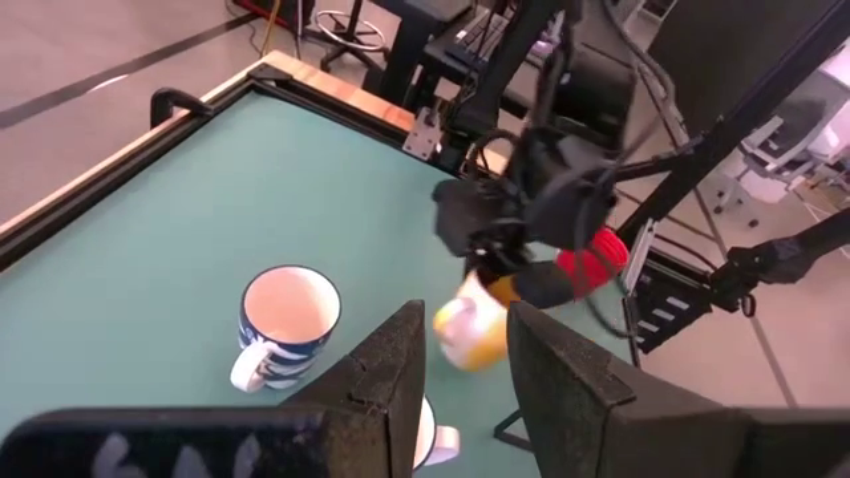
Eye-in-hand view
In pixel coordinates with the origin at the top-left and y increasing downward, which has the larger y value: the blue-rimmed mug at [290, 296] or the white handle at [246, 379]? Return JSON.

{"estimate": "the white handle"}

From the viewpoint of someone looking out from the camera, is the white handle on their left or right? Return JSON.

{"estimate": "left"}

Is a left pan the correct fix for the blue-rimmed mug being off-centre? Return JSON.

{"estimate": "yes"}

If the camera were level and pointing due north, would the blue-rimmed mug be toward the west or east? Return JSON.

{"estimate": "west"}

